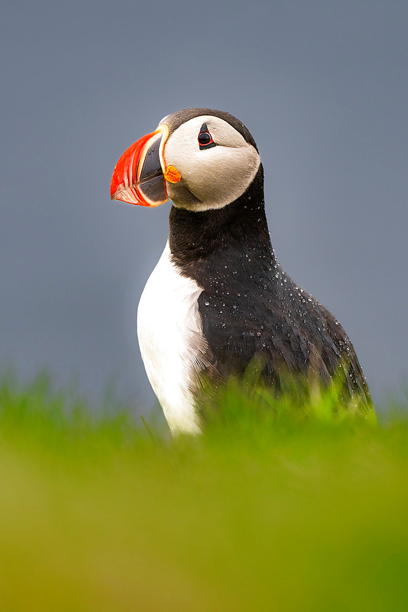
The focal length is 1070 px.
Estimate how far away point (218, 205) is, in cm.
58.3
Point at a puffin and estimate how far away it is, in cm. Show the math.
Location: (221, 272)
Endpoints: (169, 115), (277, 392)
Span in pixels = √((277 − 169)² + (392 − 115)²) = 297 px
True span ≈ 16.0 cm
Distance = focal length × true span ÷ span in pixels = 1070 × 16.0 ÷ 297 = 57.6 cm
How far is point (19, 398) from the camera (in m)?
0.50
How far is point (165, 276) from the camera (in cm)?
59.2
